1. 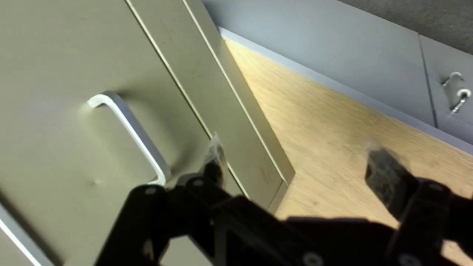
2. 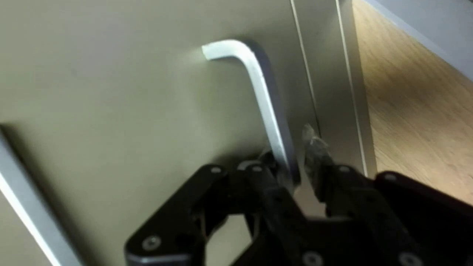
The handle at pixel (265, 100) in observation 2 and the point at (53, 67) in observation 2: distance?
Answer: 88 millimetres
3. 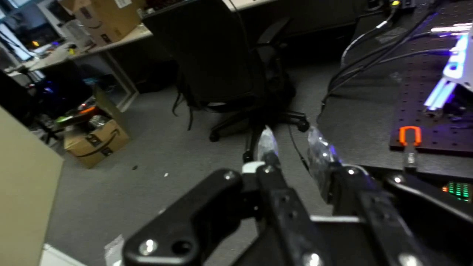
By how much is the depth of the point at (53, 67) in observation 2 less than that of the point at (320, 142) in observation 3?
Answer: 60 millimetres
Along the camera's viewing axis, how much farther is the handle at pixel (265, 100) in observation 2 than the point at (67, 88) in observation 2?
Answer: 32 millimetres
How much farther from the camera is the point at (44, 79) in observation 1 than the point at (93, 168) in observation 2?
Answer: 100 millimetres
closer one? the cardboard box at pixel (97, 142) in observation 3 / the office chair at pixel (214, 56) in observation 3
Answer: the office chair
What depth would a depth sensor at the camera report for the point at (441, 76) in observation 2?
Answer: 277 millimetres
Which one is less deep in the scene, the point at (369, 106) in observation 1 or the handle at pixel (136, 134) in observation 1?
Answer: the handle at pixel (136, 134) in observation 1
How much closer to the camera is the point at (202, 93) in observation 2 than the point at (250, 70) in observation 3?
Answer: 1091 millimetres
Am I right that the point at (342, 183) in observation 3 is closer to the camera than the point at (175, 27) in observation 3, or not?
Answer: yep
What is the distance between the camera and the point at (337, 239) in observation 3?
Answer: 87 millimetres
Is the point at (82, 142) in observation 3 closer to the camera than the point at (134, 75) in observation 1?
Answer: nope
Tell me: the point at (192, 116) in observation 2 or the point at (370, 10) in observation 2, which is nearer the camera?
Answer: the point at (192, 116) in observation 2
